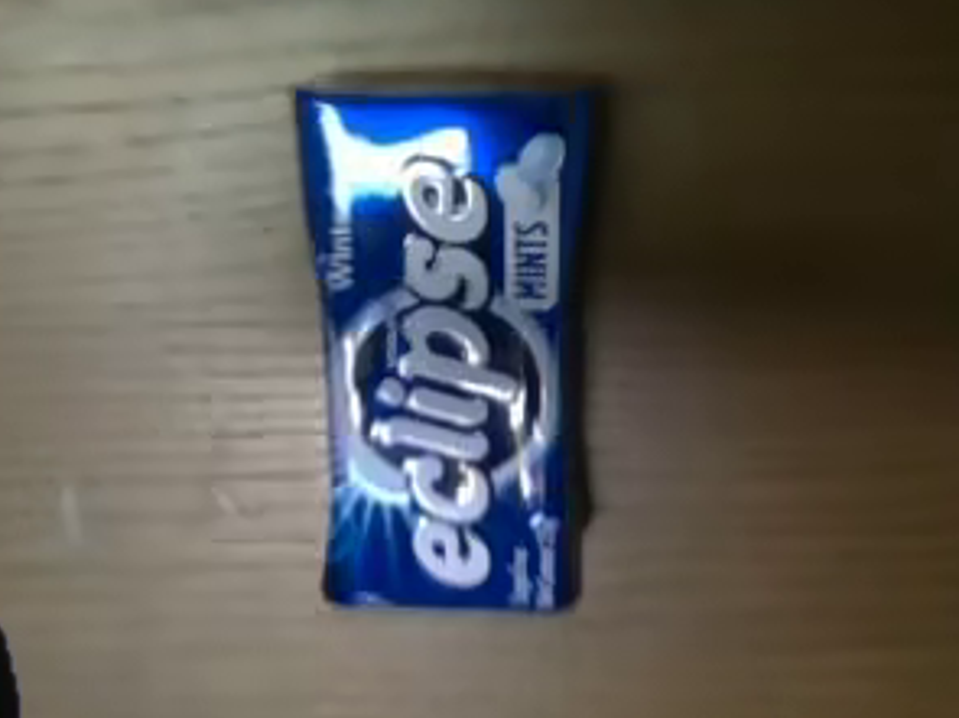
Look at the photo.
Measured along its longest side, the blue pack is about 0.076 metres.
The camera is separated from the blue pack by 0.139 metres.
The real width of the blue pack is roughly 0.034 metres.
